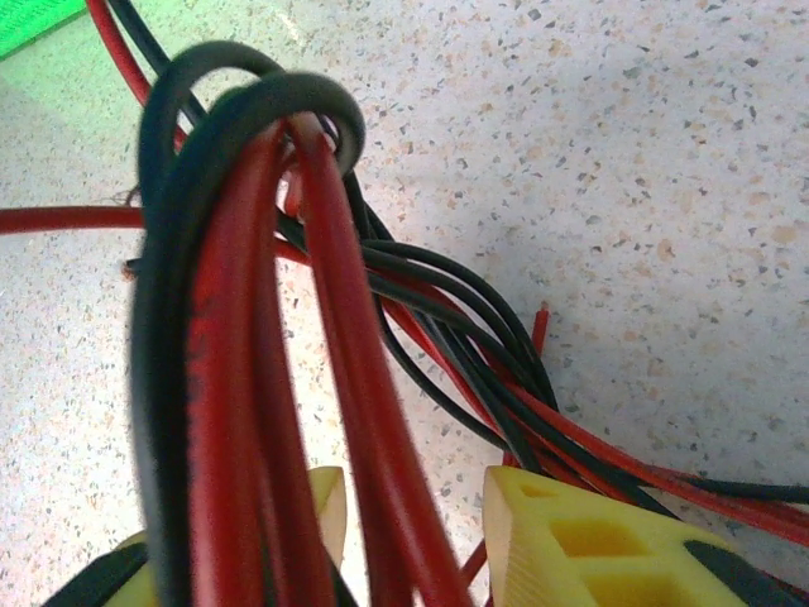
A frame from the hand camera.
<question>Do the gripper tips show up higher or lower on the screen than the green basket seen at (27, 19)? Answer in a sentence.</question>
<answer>In the frame, the gripper tips appear lower than the green basket seen at (27, 19).</answer>
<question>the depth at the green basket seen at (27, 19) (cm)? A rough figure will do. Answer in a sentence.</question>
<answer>From the viewpoint of this photo, the green basket seen at (27, 19) is 32 cm away.</answer>
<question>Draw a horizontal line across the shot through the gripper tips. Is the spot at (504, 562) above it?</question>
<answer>No.</answer>
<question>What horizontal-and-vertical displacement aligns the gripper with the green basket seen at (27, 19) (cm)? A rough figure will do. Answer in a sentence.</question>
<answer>Aiming the tool tip at the green basket seen at (27, 19) without moving forward requires 25 cm to the left and 10 cm up.</answer>
